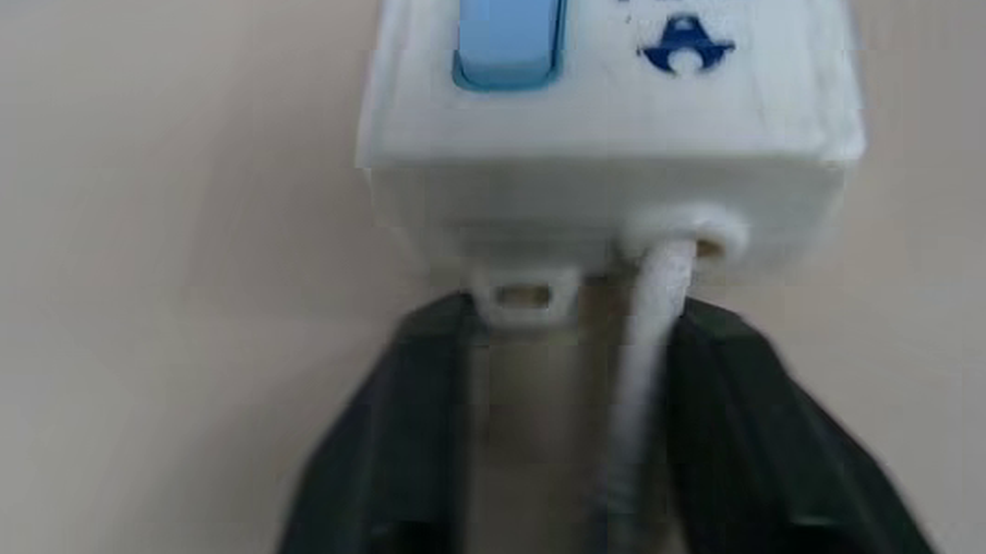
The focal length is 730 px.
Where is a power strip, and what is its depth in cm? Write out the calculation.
Position in the image: (613, 67)
Endpoints: (372, 70), (853, 70)
Span in pixels = 853 - 372 = 481 px
Real span ≈ 6.0 cm
Distance = focal length × real span / span in pixels = 730 × 6.0 / 481 = 9.1 cm
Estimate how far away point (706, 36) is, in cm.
9.0
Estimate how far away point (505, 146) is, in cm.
8.7
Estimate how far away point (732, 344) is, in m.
0.08
